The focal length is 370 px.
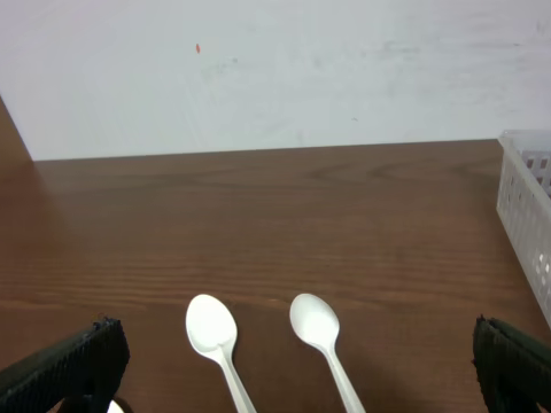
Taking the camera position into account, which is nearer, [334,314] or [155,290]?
[334,314]

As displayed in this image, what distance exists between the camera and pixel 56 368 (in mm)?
72

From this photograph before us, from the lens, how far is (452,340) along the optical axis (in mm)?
273

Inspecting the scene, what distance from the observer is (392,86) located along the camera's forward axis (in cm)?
54.3

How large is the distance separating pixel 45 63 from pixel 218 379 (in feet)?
1.860

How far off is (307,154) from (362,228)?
0.216 metres

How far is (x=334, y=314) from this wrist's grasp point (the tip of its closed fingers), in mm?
222

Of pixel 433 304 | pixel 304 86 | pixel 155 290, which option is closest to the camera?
pixel 433 304

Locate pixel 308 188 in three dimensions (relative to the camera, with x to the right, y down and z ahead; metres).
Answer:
(0.044, -0.023, 0.494)

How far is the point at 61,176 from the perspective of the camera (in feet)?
2.031

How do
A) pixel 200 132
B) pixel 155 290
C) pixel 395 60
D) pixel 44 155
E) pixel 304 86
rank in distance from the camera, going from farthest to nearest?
pixel 44 155 > pixel 200 132 > pixel 304 86 > pixel 395 60 > pixel 155 290

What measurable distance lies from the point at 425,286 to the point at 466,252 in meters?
0.066

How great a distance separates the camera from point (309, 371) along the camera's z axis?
0.877 ft

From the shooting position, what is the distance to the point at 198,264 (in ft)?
1.265

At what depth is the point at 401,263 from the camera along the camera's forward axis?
351 millimetres

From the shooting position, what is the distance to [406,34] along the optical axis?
1.652 ft

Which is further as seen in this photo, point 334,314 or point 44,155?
point 44,155

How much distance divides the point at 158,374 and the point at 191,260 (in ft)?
0.430

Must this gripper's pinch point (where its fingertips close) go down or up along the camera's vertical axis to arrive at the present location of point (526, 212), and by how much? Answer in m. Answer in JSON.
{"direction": "up", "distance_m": 0.029}

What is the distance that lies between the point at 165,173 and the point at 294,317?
0.362 m

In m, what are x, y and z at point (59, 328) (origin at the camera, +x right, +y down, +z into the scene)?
(-0.188, 0.106, 0.332)

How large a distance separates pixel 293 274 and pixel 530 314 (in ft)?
0.658

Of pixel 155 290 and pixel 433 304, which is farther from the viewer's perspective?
pixel 155 290

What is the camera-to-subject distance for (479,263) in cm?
33.8

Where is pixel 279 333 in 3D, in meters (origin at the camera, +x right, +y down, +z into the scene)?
(0.004, 0.102, 0.300)

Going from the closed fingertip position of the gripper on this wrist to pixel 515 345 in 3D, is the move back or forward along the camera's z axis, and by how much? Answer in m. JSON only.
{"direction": "back", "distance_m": 0.020}

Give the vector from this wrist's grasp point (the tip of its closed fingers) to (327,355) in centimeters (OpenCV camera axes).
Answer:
(3.4, 7.6, 17.7)
